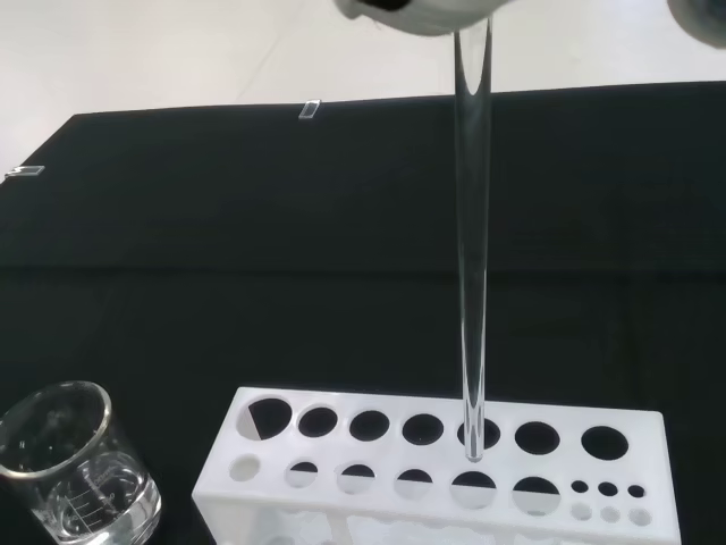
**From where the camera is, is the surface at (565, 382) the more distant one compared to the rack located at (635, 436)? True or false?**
true

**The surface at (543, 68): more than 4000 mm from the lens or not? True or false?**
false

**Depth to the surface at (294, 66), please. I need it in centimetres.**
260.0 cm

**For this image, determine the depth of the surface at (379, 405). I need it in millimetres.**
369 mm

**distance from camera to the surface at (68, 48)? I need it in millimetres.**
3006 mm

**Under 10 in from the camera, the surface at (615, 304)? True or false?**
false

